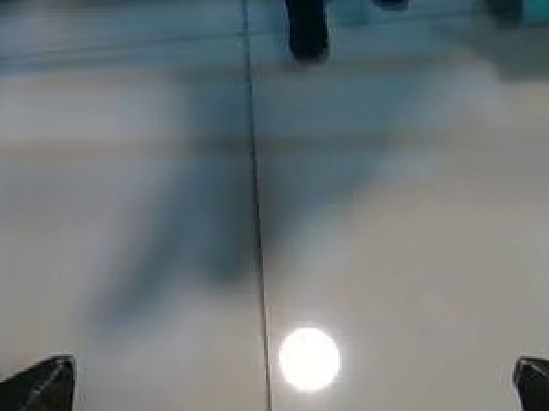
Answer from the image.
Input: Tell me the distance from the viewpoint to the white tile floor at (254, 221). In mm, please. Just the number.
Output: 795
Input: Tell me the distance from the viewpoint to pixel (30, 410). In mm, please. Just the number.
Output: 88
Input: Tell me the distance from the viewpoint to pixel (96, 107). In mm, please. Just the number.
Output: 857
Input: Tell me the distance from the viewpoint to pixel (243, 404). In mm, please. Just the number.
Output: 697
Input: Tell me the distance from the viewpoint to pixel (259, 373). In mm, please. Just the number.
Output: 711
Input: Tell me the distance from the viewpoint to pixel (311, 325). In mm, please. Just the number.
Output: 734
